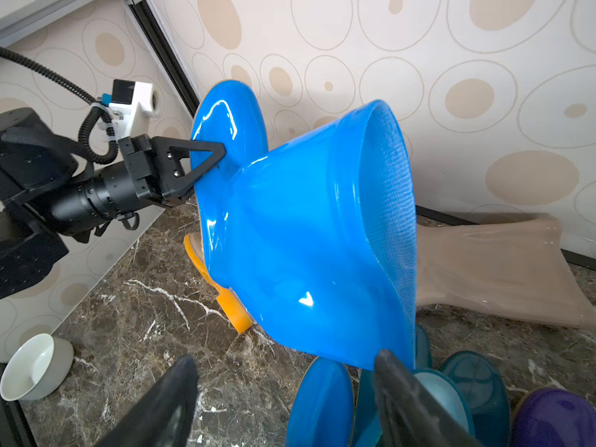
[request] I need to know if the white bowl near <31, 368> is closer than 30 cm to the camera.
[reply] no
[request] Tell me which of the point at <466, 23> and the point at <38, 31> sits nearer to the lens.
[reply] point at <466, 23>
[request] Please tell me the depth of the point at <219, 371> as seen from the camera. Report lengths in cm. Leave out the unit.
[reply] 43.3
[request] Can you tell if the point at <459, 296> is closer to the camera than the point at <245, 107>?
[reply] no
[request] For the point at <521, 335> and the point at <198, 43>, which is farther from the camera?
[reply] point at <198, 43>
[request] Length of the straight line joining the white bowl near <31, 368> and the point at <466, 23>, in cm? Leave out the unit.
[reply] 92.7
